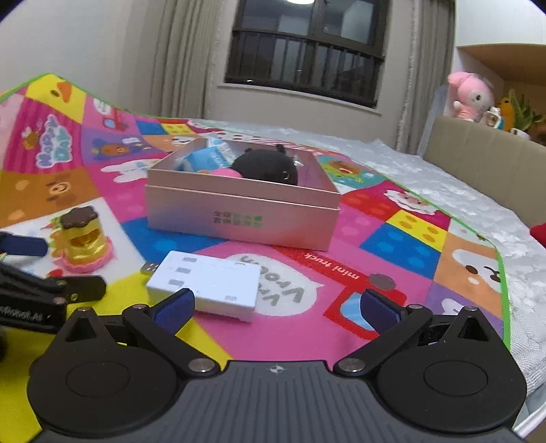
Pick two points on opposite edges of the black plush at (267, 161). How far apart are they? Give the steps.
Actual span: about 7.4 cm
Endpoints: (237, 158), (295, 165)
Apparent span = sqrt((295 - 237)^2 + (165 - 158)^2) = 58 px
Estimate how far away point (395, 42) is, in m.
1.68
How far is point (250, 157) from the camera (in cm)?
30.9
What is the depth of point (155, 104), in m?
1.81
